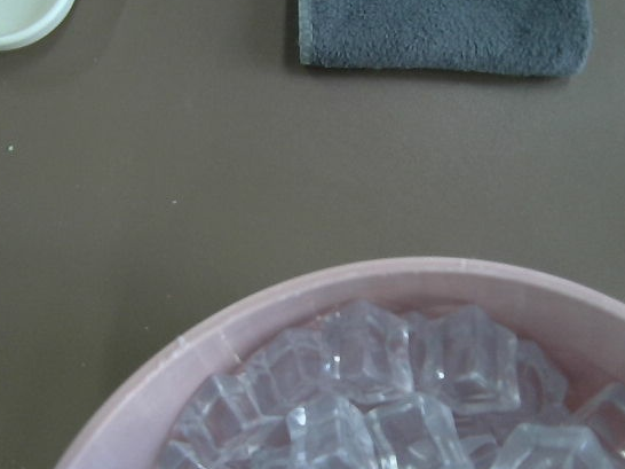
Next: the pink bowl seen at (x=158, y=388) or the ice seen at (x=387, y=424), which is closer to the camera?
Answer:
Should be the pink bowl.
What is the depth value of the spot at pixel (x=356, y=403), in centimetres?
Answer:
Approximately 15.7cm.
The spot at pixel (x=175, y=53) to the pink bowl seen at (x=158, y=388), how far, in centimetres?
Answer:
Estimated: 16.0cm.
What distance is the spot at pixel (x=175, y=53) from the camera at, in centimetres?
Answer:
23.4cm.
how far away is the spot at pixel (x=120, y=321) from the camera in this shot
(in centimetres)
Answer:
It's about 21.9cm away.
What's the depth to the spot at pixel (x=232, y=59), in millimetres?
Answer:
It's roughly 235mm from the lens.
